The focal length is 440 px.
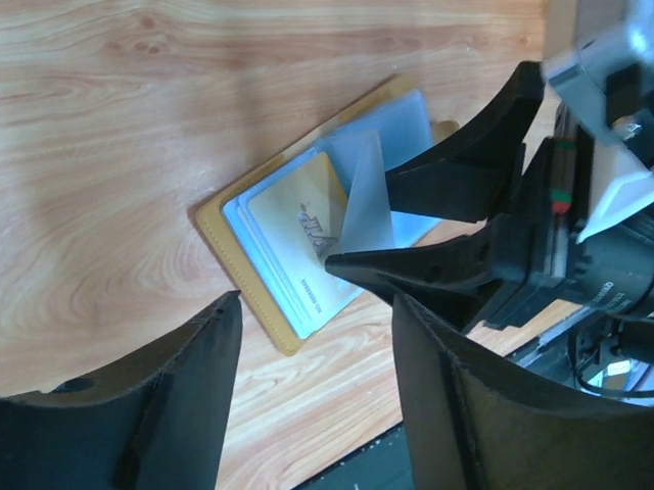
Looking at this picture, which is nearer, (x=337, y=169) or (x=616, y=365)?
(x=337, y=169)

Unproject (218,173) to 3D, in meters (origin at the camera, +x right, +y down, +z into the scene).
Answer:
(-0.055, -0.036, 0.223)

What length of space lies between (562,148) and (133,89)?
17.8 centimetres

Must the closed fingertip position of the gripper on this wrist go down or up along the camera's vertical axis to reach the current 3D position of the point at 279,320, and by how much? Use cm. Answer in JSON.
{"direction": "down", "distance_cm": 2.5}

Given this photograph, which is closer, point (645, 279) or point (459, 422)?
point (459, 422)

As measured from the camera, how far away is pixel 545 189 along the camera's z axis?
6.11 inches

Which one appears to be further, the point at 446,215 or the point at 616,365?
the point at 616,365

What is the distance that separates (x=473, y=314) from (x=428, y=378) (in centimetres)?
10.1

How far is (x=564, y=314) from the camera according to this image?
0.443m

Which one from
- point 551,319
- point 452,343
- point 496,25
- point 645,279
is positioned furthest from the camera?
point 551,319

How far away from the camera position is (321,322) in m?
0.261

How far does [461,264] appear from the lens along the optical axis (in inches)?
6.77

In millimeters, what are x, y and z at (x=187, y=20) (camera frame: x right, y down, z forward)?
(-65, -104, 203)

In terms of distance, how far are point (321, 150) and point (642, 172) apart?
15.3cm

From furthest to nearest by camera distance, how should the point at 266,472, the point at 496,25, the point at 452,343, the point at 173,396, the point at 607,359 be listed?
the point at 607,359
the point at 496,25
the point at 266,472
the point at 452,343
the point at 173,396

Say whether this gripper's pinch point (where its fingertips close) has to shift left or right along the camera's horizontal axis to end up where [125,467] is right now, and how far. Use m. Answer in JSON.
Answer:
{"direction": "left", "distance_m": 0.024}

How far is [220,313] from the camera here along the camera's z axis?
116mm

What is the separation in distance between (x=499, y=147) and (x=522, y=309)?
0.238ft

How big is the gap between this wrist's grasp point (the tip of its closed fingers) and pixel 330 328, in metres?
0.136

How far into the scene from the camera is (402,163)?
0.257m

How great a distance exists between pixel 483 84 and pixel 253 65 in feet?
0.591

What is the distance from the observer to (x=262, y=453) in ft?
0.876

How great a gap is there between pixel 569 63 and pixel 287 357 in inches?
8.27

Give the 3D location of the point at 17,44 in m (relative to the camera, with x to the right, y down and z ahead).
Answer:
(-0.121, -0.079, 0.170)

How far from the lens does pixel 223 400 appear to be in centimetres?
11.9

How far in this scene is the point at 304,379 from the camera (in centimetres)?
27.6

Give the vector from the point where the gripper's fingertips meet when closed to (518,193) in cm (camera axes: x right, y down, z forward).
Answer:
(8.2, -4.0, 3.2)
